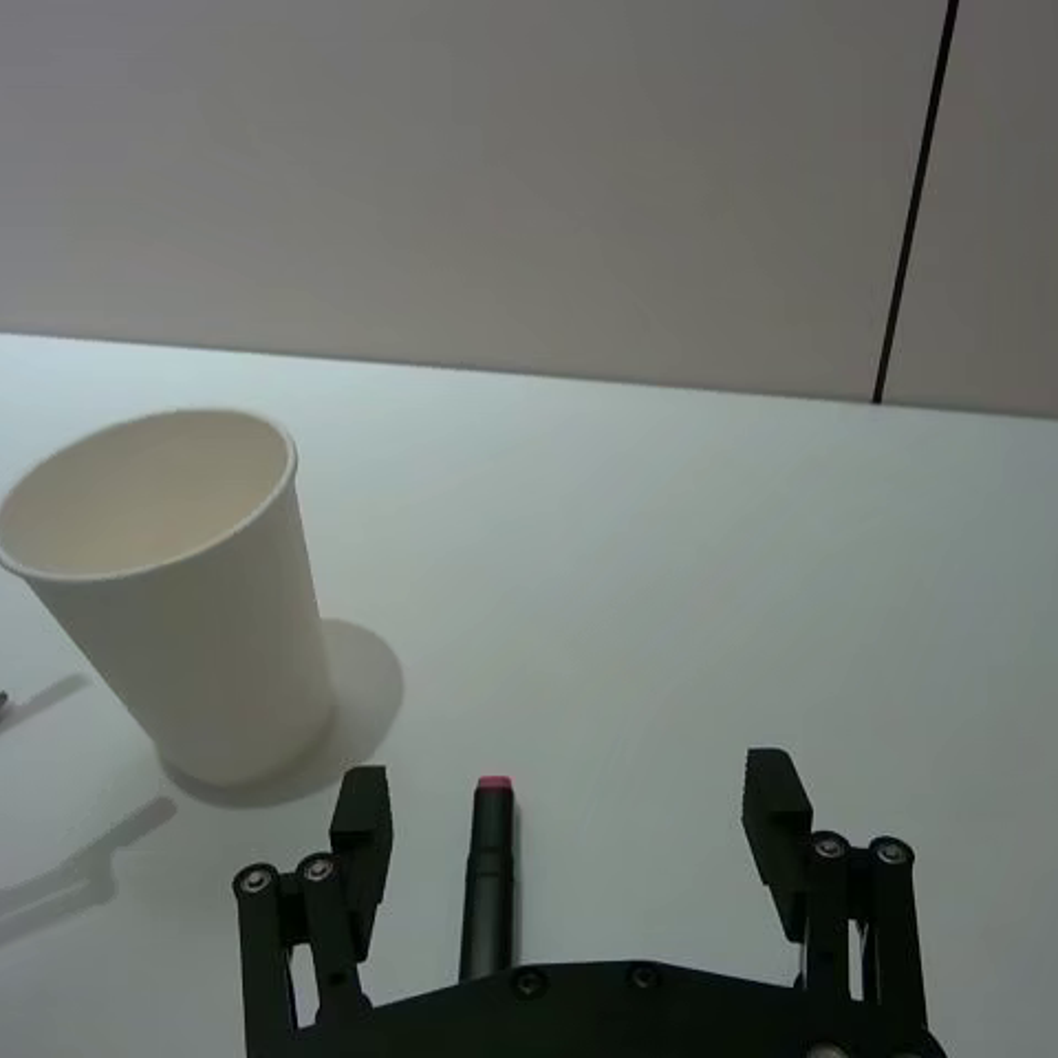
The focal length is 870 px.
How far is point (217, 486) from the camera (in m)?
0.297
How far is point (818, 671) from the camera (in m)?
0.339
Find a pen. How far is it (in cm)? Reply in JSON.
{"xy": [488, 884], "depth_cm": 26.2}
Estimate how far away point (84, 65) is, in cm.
46.9
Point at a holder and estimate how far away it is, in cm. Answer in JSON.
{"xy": [201, 598], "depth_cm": 24.6}
